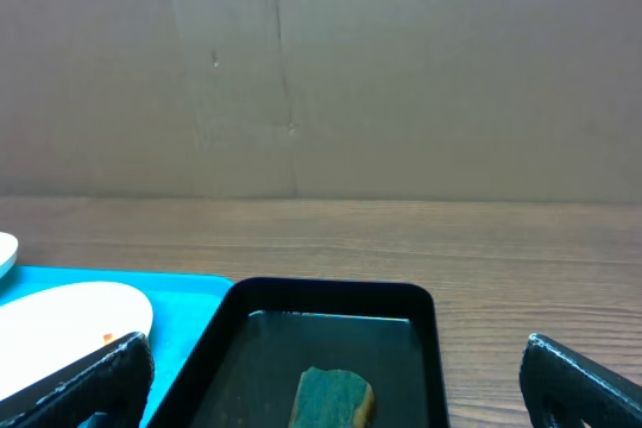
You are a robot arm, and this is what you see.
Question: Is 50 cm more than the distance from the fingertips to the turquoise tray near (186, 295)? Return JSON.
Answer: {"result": true}

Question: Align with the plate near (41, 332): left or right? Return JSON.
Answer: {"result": "left"}

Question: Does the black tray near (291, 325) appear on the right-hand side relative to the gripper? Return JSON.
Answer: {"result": false}

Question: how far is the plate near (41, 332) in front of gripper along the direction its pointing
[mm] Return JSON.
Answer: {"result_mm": 210}

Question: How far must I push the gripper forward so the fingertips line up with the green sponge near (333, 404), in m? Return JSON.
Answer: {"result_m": 0.11}

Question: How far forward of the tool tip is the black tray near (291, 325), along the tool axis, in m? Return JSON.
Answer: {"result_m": 0.22}

